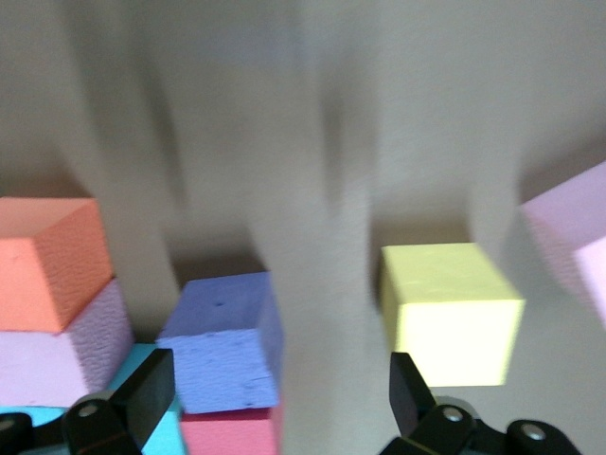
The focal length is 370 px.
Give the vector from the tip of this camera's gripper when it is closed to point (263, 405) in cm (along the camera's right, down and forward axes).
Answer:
(-1.5, 4.3, 5.8)

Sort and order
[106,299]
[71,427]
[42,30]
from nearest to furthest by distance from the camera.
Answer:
1. [71,427]
2. [42,30]
3. [106,299]

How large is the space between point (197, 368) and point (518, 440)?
0.549 ft

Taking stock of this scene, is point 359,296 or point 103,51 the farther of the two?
point 359,296

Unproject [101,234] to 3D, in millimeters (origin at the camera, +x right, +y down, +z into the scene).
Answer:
(-135, 2, 241)

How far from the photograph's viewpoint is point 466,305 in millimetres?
185

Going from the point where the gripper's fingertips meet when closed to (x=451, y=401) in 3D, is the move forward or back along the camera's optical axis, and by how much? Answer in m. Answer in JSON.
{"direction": "back", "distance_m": 0.053}

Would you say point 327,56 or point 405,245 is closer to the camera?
point 327,56

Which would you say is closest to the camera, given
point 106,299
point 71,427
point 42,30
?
point 71,427

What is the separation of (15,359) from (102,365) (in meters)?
0.05

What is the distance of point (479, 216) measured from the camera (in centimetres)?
23.2

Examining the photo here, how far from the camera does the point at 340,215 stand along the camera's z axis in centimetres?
23.3

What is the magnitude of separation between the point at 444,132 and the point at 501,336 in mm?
116

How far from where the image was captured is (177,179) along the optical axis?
226 millimetres

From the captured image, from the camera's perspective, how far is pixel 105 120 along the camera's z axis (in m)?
0.21

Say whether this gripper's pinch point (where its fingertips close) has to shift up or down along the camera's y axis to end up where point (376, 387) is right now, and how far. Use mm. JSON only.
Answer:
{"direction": "down", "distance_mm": 63}

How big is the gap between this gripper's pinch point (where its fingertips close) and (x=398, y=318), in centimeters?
7.0

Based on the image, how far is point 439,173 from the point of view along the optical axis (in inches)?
8.69

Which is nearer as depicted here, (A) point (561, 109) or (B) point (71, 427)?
(B) point (71, 427)

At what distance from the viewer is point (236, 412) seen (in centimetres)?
22.8

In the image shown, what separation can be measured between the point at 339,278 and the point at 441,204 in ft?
0.27

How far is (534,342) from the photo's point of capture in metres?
0.27

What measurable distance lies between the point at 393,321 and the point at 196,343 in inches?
4.41

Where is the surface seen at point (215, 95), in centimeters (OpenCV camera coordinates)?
(-5.1, -7.6, 20.4)

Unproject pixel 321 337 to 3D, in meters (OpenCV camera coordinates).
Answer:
(0.012, 0.080, 0.276)

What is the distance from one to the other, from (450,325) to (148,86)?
209 mm

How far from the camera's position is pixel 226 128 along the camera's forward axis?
0.21m
